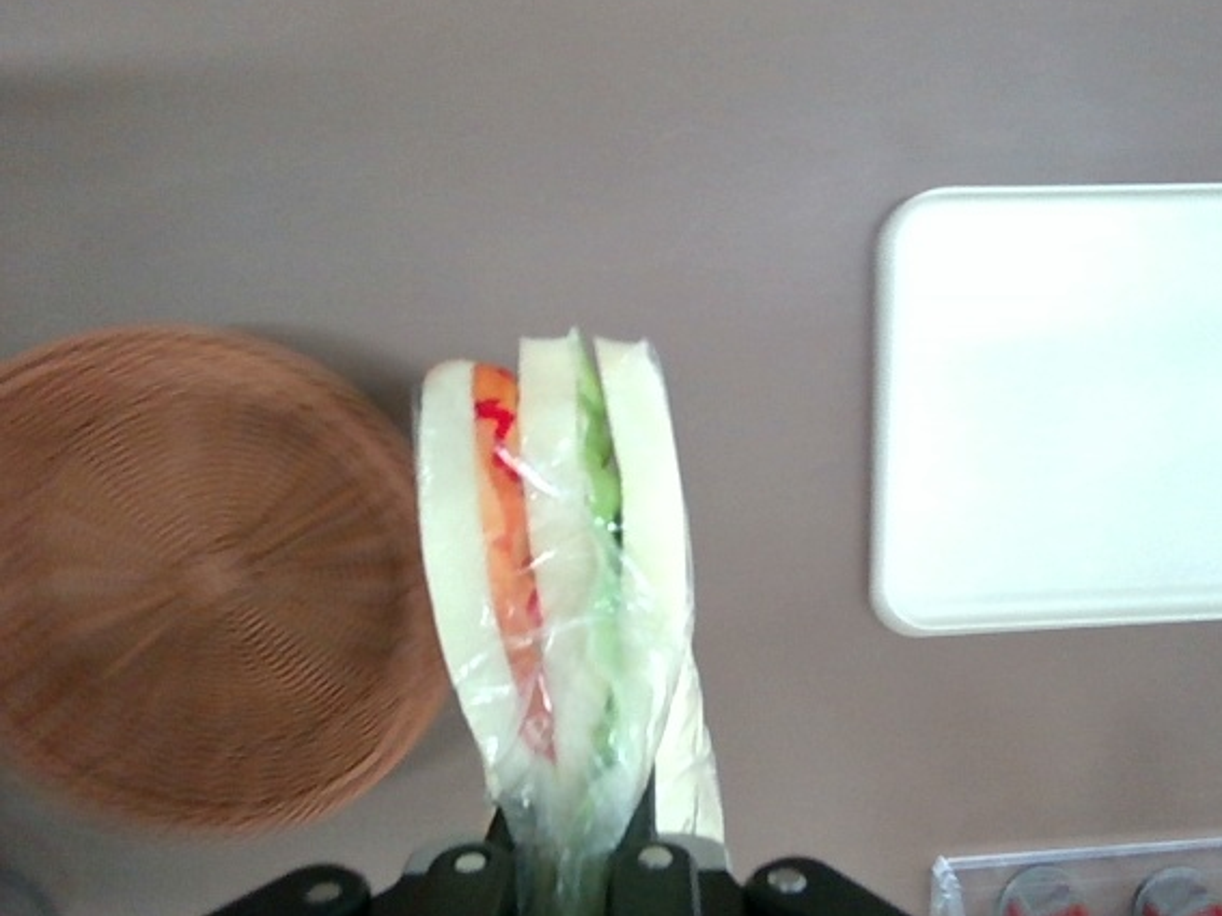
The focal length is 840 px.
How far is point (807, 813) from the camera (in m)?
0.552
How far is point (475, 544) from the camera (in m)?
0.135
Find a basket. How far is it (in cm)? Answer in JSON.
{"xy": [205, 574], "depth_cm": 48.6}
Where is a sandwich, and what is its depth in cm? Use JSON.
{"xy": [559, 585], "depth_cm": 13.4}
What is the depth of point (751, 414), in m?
0.492
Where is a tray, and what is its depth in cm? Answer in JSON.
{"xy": [1132, 401], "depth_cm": 49.8}
